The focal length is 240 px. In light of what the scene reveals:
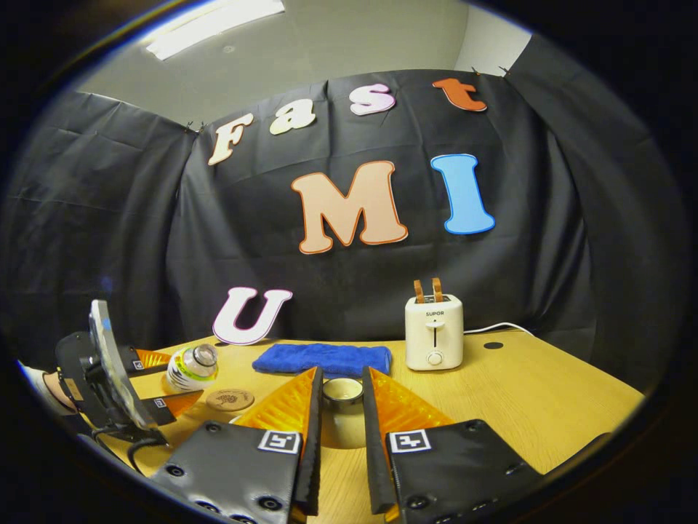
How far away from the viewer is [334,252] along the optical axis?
78.4 cm

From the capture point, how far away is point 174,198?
3.310 feet

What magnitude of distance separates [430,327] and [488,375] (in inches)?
6.73

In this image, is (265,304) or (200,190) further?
(200,190)

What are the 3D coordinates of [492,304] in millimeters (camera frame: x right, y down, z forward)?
(436, 143, 602)

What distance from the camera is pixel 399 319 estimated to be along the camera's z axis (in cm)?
71.2

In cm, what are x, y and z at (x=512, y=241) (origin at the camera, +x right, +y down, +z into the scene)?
(49.4, -7.5, 58.1)

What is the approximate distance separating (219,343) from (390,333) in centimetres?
62.1

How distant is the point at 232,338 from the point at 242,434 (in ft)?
2.580

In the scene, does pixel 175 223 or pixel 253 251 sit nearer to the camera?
pixel 253 251

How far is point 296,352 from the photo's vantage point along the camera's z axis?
1.785ft

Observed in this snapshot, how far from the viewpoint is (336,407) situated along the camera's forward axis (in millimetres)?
105

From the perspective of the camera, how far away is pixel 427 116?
72.7 centimetres

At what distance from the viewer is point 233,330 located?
2.430 ft

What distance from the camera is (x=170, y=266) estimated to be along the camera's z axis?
96.4cm

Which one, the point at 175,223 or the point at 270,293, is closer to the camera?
the point at 270,293

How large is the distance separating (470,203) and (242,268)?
2.906ft

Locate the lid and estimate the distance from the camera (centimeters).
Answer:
(342,393), 11.5 centimeters
